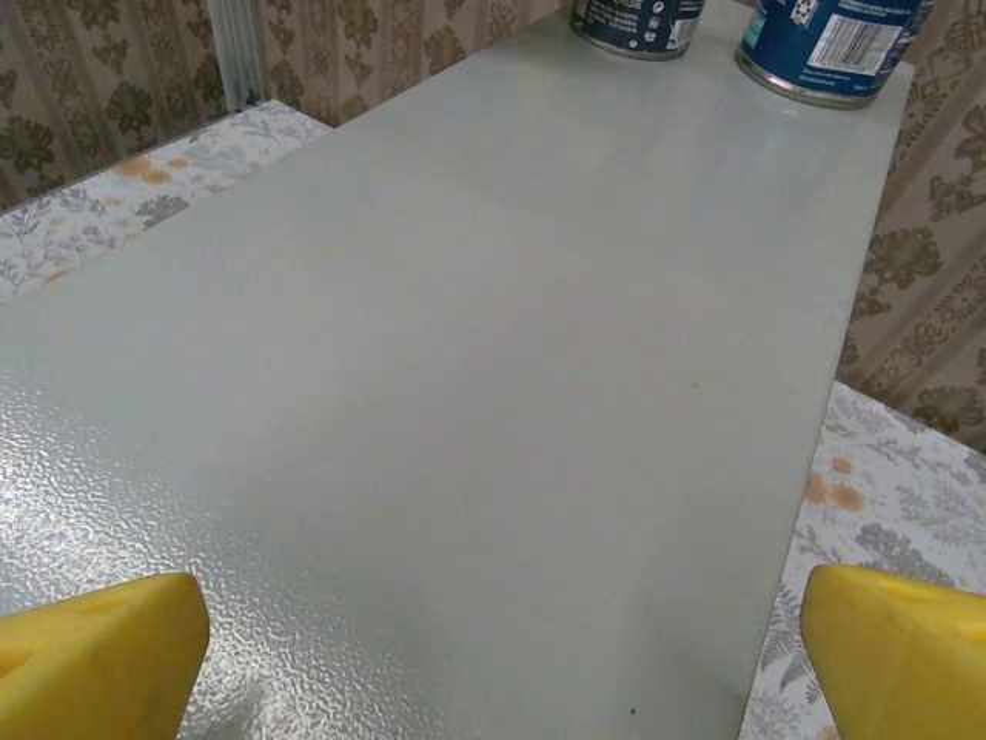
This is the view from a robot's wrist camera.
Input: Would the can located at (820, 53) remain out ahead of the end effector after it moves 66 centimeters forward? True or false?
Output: false
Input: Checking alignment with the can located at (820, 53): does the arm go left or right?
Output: Going by the photo, right.
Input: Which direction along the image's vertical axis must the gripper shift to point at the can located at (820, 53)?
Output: In the picture, up.
